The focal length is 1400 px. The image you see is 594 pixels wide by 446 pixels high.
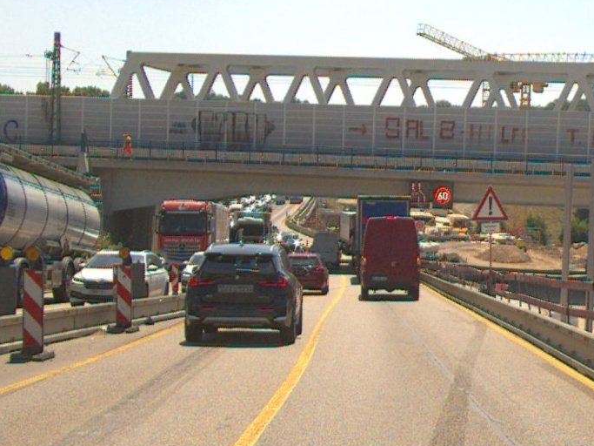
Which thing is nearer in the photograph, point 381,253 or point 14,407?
point 14,407

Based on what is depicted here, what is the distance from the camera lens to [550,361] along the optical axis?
1993 cm

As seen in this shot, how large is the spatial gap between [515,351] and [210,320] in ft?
16.0

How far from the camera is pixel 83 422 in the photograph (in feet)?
42.0

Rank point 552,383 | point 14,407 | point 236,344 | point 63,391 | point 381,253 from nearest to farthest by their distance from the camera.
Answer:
point 14,407
point 63,391
point 552,383
point 236,344
point 381,253

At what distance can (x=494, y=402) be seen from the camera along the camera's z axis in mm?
14475

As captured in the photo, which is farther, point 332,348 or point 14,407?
point 332,348

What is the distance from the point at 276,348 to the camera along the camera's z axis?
73.8ft

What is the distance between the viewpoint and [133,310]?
86.4 feet

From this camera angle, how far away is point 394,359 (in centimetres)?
2049

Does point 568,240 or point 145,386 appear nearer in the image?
point 145,386

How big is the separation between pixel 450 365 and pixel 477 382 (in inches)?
92.7

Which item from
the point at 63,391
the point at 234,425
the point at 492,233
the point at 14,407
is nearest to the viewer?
the point at 234,425

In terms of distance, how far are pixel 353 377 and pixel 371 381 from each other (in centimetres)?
81

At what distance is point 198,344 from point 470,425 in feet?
36.5

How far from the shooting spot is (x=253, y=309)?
22375mm

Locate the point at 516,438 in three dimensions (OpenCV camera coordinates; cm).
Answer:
(183, 172, 1164)

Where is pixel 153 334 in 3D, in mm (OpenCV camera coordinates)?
(-2596, 1944, 26149)

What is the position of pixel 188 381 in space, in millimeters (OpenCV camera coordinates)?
(-1273, 1788, 16892)

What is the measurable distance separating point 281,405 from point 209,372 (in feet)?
13.8

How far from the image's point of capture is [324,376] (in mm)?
17488

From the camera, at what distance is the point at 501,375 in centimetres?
1772

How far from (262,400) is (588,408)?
3.38 m
